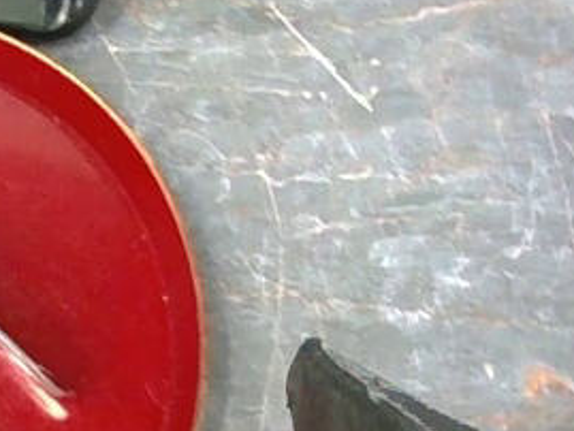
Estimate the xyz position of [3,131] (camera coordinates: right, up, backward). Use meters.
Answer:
(-0.123, 0.038, -0.393)

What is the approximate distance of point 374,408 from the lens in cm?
12.1

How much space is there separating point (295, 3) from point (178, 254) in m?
0.14

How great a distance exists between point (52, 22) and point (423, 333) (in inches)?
8.04

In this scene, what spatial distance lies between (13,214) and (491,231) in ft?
0.66

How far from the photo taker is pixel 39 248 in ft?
1.23

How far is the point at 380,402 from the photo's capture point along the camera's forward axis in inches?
4.77

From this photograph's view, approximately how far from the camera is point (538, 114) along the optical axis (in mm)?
444

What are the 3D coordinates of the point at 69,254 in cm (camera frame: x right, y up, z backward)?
(-9.0, -1.6, -37.7)

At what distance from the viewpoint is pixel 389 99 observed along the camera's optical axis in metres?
0.43

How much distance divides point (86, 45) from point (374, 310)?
6.80 inches

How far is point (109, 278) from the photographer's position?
0.38 metres

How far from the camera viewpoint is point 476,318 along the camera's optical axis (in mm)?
402

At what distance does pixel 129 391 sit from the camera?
0.36m

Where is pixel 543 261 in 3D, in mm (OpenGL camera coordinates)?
(100, -20, -417)

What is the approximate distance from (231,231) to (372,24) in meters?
0.12

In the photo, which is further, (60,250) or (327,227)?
(327,227)

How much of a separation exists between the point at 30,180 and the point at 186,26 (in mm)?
105

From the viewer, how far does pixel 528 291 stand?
1.349 ft
